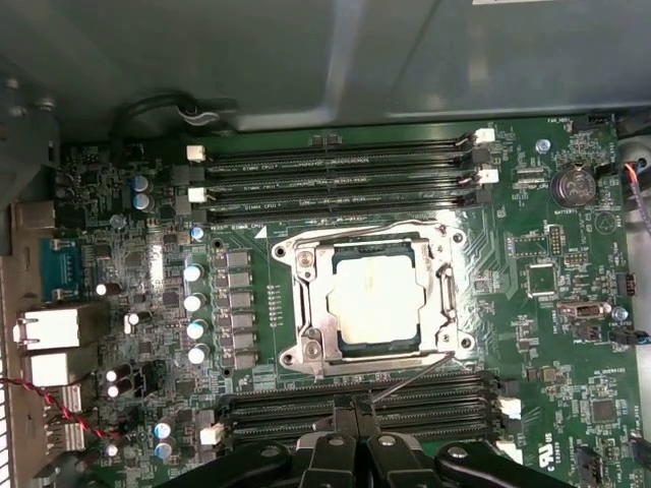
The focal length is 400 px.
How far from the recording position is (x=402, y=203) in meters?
0.212

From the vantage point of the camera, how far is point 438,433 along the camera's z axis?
8.21 inches

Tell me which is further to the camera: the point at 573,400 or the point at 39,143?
the point at 573,400

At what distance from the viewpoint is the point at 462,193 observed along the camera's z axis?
0.695 ft

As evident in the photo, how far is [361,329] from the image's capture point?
0.668 ft

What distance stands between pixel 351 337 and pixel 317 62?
12.7cm

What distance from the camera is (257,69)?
155 mm

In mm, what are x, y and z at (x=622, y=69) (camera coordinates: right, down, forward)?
(128, -77, 171)

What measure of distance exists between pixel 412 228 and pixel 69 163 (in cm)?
18.1

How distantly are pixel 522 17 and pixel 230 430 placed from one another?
0.208 metres

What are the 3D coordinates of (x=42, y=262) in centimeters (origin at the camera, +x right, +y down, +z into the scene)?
(-13.6, 0.6, 19.2)

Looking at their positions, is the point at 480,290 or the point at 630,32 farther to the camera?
the point at 480,290

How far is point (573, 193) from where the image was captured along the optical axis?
0.699 ft

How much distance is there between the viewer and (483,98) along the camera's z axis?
0.192m

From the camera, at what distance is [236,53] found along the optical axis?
0.464ft

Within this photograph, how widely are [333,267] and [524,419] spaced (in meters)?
0.133

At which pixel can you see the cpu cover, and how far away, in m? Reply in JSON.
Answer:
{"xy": [307, 305], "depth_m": 0.206}
